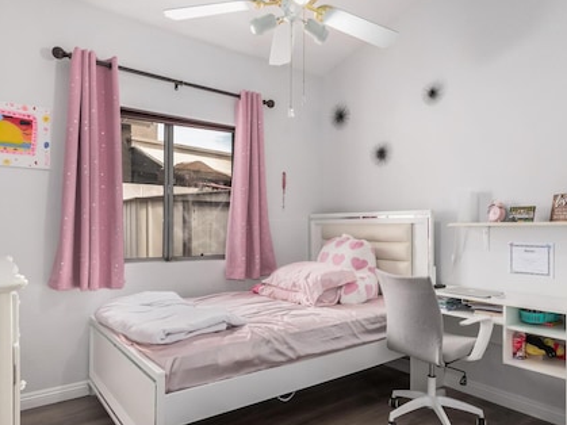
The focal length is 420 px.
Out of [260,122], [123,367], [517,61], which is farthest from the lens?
[260,122]

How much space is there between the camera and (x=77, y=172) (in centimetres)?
302

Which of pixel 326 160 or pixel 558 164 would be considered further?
pixel 326 160

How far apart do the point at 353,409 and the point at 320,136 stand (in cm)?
269

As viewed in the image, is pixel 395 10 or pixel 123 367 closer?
pixel 123 367

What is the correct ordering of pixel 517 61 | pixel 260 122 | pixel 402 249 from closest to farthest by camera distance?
pixel 517 61
pixel 402 249
pixel 260 122

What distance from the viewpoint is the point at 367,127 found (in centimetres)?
386

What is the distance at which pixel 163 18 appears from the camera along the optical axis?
3386 millimetres

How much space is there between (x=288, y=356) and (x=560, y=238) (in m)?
1.81

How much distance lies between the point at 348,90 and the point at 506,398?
2.95 meters

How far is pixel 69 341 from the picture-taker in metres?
3.05

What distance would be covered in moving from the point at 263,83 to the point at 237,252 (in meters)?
1.62

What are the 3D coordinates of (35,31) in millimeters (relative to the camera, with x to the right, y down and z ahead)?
(-1629, -1197, 3013)

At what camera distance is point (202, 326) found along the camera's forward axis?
2.24 m

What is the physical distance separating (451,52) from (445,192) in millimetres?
1068

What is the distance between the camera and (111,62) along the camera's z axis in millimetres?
3173

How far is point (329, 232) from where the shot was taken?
4.00 meters

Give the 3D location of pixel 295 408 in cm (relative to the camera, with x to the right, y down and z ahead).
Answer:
(9, 131, 276)

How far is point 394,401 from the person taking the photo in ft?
8.91

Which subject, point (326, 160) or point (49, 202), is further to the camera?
point (326, 160)

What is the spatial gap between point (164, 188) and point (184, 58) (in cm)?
108

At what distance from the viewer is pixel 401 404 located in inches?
109

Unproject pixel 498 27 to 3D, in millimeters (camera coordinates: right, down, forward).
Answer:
(1500, -1281, 2824)
